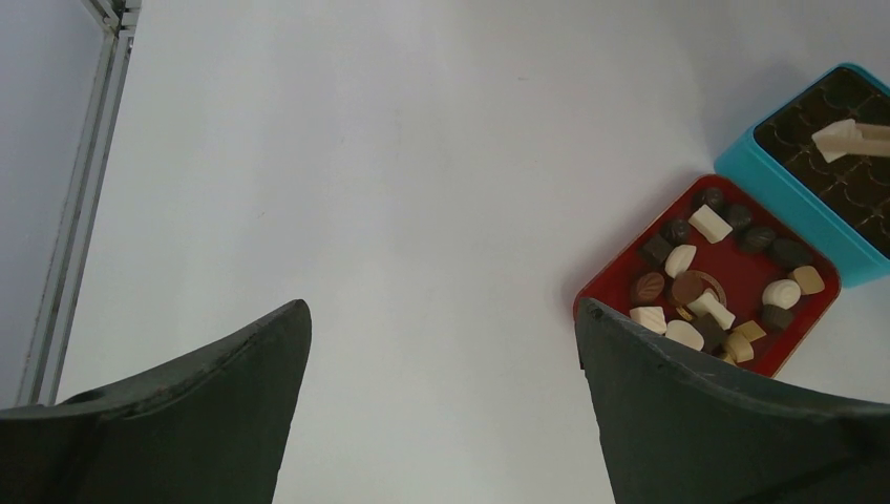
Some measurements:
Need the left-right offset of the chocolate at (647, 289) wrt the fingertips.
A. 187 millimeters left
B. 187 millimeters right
B
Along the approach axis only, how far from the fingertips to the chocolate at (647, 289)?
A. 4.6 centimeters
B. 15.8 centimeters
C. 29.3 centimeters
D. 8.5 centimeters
B
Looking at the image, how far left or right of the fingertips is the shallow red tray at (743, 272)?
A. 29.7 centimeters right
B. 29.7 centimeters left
A
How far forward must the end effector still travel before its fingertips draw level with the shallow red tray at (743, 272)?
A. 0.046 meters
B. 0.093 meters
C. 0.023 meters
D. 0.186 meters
D
